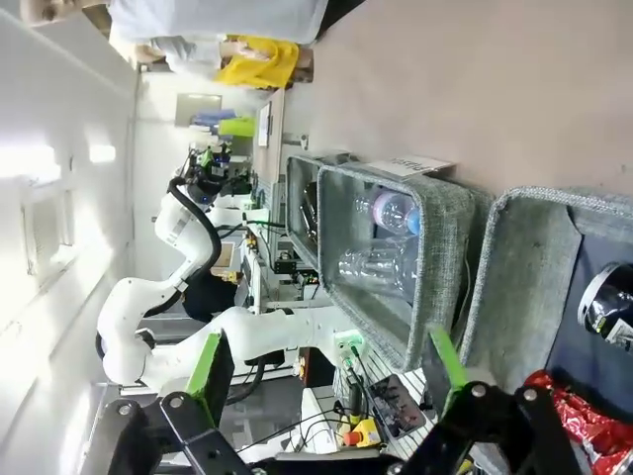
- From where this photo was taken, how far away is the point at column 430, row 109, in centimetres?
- ~46.1 centimetres
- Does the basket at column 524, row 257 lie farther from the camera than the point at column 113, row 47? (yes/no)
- no
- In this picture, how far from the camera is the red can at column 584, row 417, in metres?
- ~0.188 metres
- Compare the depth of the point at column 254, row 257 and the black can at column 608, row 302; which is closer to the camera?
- the black can at column 608, row 302
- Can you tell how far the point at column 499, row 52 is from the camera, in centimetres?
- ~32.2 centimetres
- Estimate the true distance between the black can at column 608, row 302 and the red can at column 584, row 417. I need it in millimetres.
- ~89 millimetres
